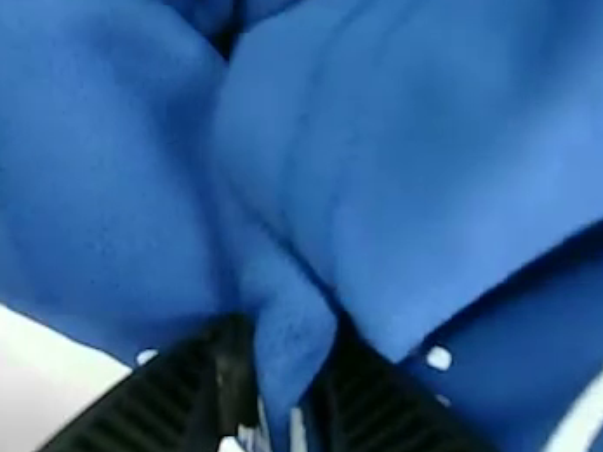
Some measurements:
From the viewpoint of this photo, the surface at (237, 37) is 14.1 centimetres away.
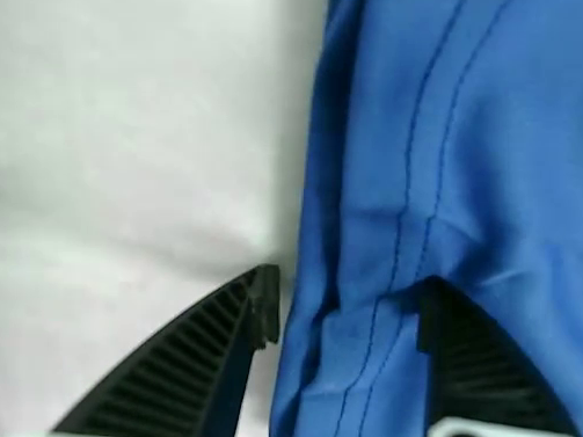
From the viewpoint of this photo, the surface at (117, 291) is 14.1 centimetres away.
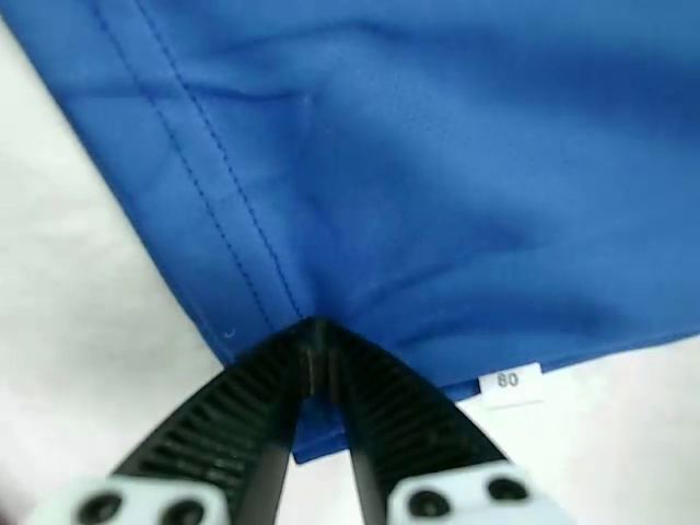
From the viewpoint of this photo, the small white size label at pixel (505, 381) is 13.1 centimetres away.
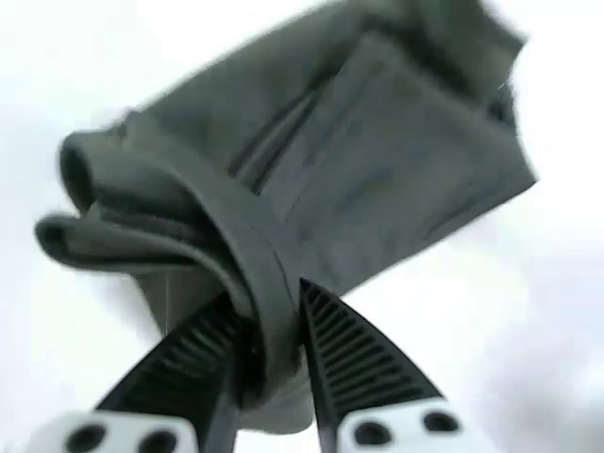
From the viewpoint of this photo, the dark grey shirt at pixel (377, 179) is 21.1 centimetres away.
